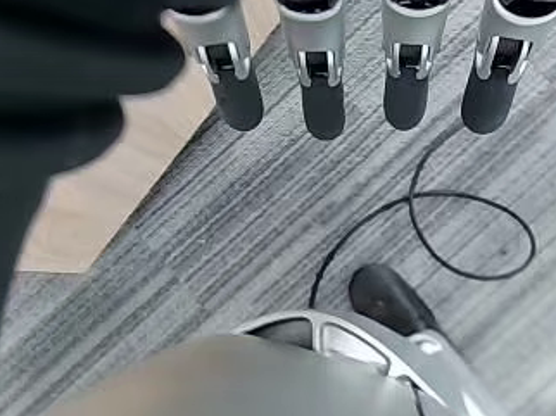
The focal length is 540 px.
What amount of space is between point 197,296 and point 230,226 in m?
0.09

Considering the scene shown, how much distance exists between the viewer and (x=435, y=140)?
0.63 meters

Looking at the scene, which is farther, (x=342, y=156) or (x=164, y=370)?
(x=342, y=156)

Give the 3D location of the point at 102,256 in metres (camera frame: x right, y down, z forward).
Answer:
(-0.206, 0.058, 0.649)

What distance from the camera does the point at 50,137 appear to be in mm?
76

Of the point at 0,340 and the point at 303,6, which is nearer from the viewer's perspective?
the point at 303,6

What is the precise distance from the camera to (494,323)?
0.60 metres

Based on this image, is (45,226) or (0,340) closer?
(45,226)

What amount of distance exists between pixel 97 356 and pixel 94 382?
0.100 ft

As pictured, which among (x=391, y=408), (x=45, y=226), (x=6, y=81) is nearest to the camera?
(x=6, y=81)

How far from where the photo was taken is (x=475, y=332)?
60.2 centimetres

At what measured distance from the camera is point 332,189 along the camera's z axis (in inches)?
24.97

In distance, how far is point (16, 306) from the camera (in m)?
0.65

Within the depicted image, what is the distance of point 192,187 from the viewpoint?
649 mm

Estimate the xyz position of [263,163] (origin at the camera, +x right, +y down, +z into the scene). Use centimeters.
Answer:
(-1.7, -5.1, 64.5)

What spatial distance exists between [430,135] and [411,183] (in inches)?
2.34

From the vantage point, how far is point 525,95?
625mm

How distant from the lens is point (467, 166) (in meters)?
0.62

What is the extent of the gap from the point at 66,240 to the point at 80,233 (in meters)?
0.01

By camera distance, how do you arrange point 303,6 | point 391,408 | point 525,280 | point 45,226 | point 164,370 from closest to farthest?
point 303,6 < point 164,370 < point 391,408 < point 45,226 < point 525,280

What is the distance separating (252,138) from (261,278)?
0.16 meters

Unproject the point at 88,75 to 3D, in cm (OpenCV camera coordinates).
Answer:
(-2.4, -1.7, 7.2)

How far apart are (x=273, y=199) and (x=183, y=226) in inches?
4.34
